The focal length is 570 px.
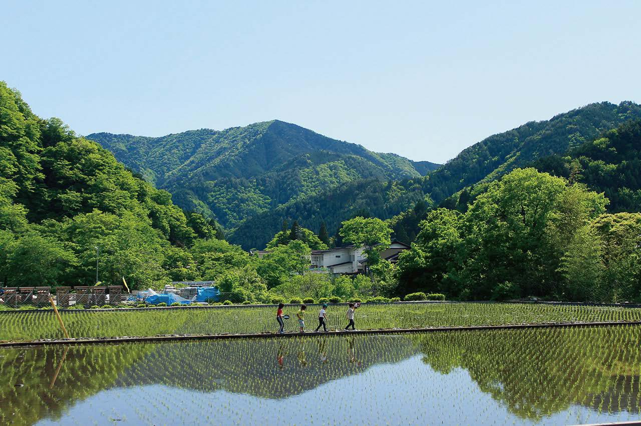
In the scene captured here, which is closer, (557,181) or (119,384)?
(119,384)

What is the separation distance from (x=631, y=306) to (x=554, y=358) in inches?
714

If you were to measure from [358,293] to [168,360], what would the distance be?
36.4 m

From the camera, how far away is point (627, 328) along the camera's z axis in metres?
25.9

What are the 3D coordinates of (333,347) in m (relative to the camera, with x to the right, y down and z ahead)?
(0.51, 5.42, 23.02)

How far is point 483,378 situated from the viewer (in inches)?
682

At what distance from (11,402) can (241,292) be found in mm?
31639

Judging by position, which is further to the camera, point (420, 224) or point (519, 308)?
point (420, 224)

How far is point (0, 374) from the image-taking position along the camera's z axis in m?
18.7

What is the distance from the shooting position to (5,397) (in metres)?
15.5

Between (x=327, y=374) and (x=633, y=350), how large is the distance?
11252 millimetres

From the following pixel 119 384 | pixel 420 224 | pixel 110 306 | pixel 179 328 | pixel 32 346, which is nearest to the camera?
pixel 119 384

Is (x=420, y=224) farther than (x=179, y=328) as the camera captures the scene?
Yes

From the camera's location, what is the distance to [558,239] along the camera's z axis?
138ft

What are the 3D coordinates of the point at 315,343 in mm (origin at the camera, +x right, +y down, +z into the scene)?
(-223, 5532, 24281)

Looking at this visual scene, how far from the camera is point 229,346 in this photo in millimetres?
24109

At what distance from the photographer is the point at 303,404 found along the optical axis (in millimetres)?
14695

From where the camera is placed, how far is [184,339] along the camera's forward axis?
25719 mm

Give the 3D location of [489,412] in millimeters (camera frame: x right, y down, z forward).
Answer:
(4065, 4814, 13812)

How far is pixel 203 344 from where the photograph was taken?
24516 mm

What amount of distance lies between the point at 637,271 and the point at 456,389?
2562 cm

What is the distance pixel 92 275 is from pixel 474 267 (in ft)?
112

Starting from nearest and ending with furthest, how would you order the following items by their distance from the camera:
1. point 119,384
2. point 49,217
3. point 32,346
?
1. point 119,384
2. point 32,346
3. point 49,217
